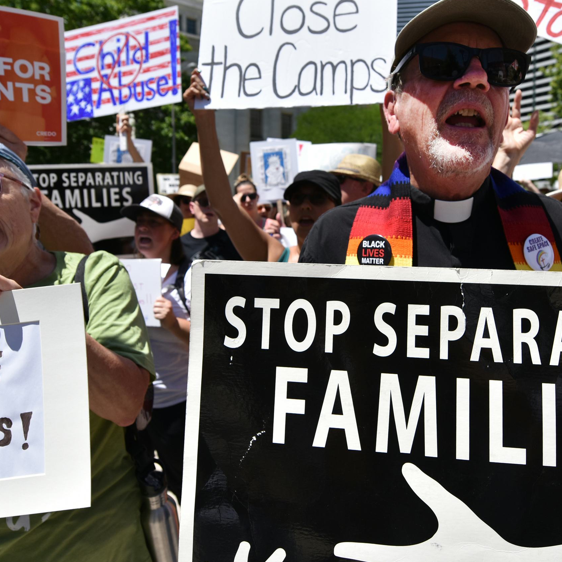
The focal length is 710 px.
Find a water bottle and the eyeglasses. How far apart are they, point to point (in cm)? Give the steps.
Water bottle: at (160, 528), depth ≈ 102.1 cm
Eyeglasses: at (461, 59), depth ≈ 94.7 cm
Difference across the image ≈ 77.7 cm
Depth difference = 102.1 - 94.7 = 7.4 cm
Distance = sqrt(difference across the image^2 + depth difference^2) = sqrt(77.7^2 + 7.4^2) = 78.1 cm
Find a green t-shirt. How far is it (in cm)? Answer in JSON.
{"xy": [65, 540], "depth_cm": 94.7}
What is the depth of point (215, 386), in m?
0.833
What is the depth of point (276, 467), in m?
0.815
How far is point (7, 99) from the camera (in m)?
1.796
